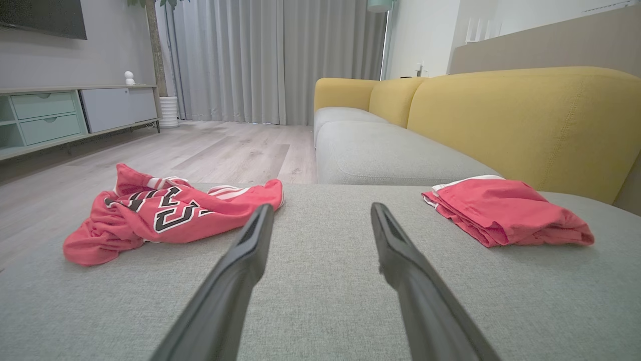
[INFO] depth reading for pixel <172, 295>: 226 mm
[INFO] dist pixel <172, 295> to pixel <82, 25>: 2902 mm
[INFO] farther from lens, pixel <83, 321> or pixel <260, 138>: Pixel <260, 138>
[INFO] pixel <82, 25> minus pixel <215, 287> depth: 1843 mm
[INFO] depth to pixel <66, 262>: 264 mm
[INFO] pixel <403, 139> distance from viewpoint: 1094 mm
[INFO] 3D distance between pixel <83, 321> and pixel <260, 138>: 2630 mm
